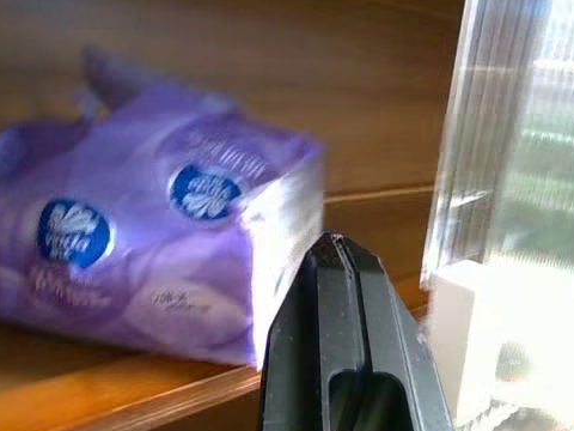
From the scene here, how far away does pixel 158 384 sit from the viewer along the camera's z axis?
113 mm

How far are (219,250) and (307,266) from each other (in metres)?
0.027

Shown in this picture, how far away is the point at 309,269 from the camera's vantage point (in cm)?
9.1

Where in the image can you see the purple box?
(138,246)

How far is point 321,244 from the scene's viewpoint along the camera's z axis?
0.340 ft

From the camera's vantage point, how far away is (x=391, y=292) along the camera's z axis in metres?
0.090

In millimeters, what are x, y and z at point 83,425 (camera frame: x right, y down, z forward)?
(-44, 46, 103)

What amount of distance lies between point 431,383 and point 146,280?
71 mm

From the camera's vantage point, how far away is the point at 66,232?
0.414 feet

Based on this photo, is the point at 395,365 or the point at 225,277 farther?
the point at 225,277

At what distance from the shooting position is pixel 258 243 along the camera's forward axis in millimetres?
112

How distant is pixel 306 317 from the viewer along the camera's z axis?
7.6 cm

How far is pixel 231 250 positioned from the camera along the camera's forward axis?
0.112m

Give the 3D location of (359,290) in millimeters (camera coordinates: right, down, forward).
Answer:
(13, 13, 84)

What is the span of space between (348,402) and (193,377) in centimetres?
5.6
